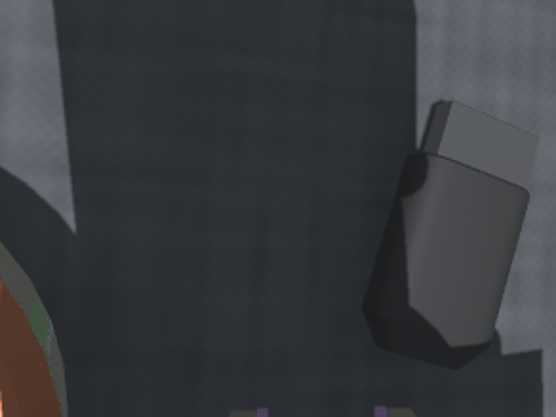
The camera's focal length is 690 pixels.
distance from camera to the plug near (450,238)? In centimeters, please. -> 12.7 cm
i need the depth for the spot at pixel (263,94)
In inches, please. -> 5.1 in
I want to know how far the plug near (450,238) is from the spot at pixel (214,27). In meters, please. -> 0.059 m
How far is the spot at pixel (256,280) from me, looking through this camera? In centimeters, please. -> 13.1 cm
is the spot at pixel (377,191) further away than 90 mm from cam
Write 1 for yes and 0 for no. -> 1
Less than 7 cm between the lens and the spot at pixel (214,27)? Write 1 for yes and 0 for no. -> 0
